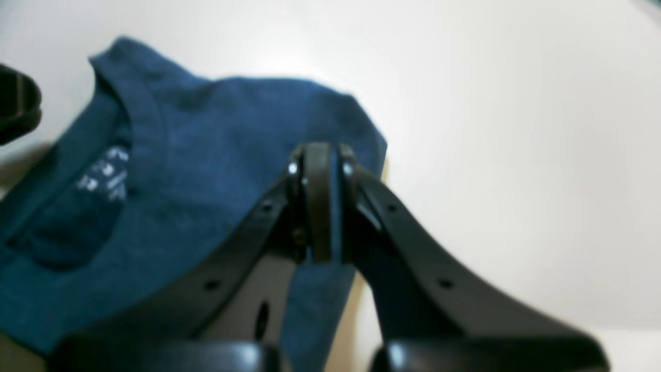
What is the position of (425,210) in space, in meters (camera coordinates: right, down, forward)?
(0.069, 0.017, 0.209)

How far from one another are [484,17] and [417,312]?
352mm

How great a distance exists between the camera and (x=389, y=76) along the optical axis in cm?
26.2

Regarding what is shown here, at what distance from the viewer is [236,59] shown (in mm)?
263

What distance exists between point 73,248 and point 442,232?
23.5 cm

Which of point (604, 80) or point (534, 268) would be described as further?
point (604, 80)

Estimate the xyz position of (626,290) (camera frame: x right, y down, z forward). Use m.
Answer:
(0.201, 0.071, 0.190)

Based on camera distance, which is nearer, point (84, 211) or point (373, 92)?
point (84, 211)

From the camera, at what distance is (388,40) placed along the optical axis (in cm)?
28.2

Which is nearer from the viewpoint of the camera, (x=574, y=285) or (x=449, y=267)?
(x=449, y=267)

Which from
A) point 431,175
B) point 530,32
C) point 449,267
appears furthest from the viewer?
point 530,32

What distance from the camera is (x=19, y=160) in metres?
0.22

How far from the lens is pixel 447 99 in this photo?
253mm

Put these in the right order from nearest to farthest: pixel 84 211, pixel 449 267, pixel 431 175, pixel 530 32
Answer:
1. pixel 449 267
2. pixel 84 211
3. pixel 431 175
4. pixel 530 32

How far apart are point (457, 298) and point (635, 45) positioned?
16.60 inches

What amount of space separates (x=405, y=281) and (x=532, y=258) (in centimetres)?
18.4

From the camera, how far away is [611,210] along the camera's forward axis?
0.21 meters

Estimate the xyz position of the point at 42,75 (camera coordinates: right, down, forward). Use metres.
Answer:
(-0.260, -0.099, 0.249)

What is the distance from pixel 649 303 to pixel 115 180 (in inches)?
14.19

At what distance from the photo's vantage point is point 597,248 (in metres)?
0.20

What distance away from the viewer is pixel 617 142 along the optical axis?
24.1 cm

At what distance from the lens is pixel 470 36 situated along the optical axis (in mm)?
290

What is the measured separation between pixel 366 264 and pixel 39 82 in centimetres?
33.3
